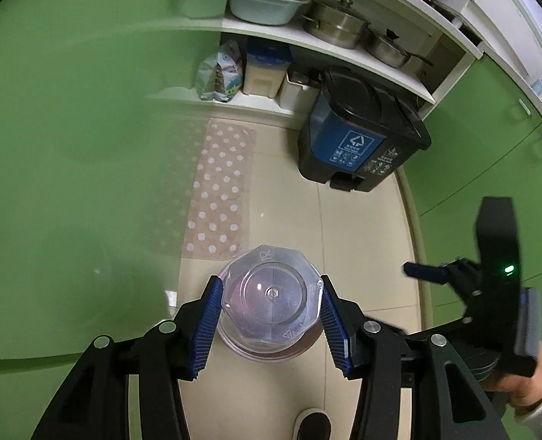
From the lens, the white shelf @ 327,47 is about 638 millimeters away.
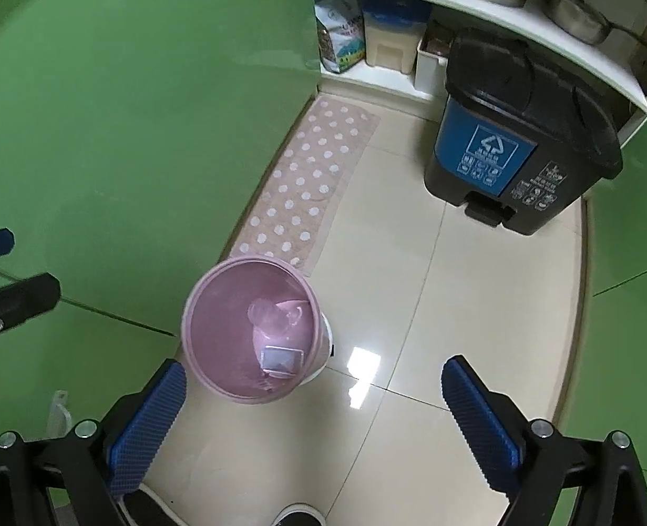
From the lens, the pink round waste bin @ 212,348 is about 490 millimeters away.
